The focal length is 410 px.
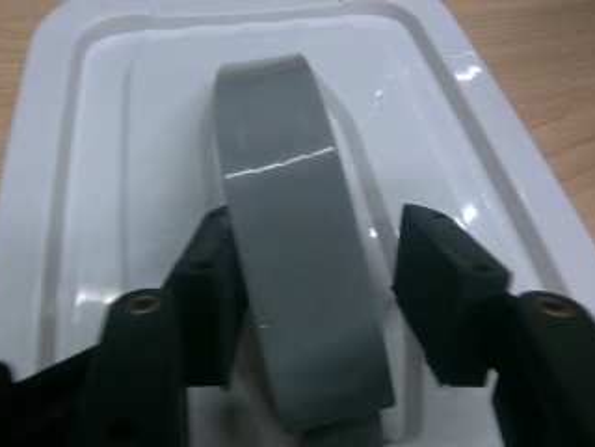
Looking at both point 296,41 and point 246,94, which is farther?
point 296,41

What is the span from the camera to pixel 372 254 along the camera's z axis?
0.415 ft

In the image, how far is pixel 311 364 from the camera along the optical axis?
8.4 centimetres

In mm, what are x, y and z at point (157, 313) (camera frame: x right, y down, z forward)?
(-23, 15, 66)

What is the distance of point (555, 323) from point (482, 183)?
8.2 centimetres

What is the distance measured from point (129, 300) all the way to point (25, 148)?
0.093 meters

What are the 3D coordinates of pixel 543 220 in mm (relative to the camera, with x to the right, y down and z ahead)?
(77, -1, 128)

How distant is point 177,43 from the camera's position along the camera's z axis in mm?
162

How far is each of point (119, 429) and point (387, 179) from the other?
4.41 inches

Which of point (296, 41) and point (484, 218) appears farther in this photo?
point (296, 41)

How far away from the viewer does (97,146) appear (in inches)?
5.36

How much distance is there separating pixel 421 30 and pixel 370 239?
9.7cm

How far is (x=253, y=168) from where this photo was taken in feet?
0.280

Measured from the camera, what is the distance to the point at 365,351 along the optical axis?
85 mm

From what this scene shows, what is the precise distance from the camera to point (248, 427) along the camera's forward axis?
100mm

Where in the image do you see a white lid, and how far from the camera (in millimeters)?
(79, 187), 128 millimeters

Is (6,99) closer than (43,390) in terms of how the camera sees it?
No

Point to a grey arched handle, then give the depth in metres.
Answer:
(292, 215), 0.084 metres

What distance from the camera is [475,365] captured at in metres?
0.078
